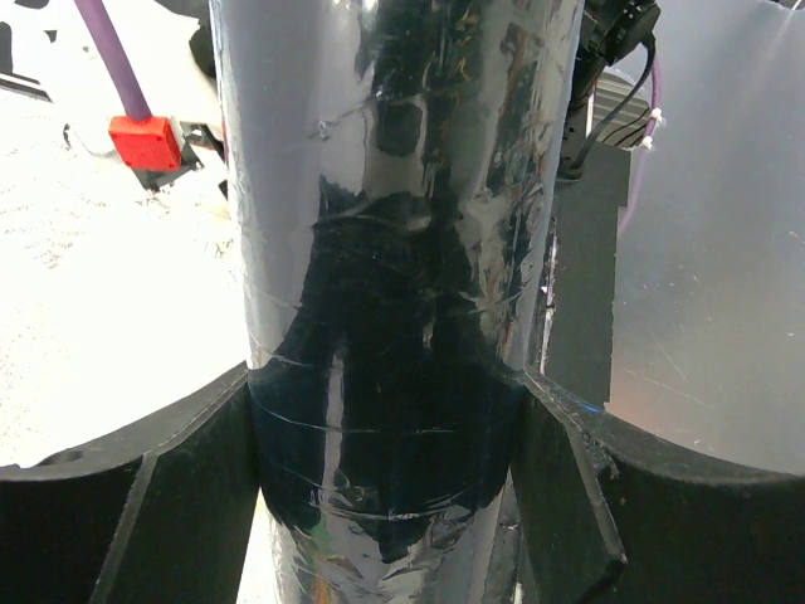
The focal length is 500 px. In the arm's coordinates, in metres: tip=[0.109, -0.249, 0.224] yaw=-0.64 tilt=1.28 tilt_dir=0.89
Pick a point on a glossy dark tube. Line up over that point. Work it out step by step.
Glossy dark tube: at (395, 125)
Where the gripper would land: (388, 366)
Offset right in the picture ≈ -0.010 m
Offset up in the picture ≈ 0.011 m
Picture right, in the arm's axes = (cos(yaw), sin(yaw)) = (cos(-0.64), sin(-0.64)) = (0.802, -0.597)
Picture up, in the arm's axes = (-sin(yaw), cos(yaw)) = (0.597, 0.802)
Move = offset right * picture right + offset up * picture up = -0.010 * (0.802, -0.597) + 0.011 * (0.597, 0.802) = (-0.001, 0.015) m
Target = tip + move = (0.109, -0.249) + (-0.001, 0.015) = (0.108, -0.234) m
Length of the move = sqrt((-0.001)^2 + 0.015^2) = 0.015 m
Already lined up (within 0.02 m)? 0.015 < 0.02, so yes
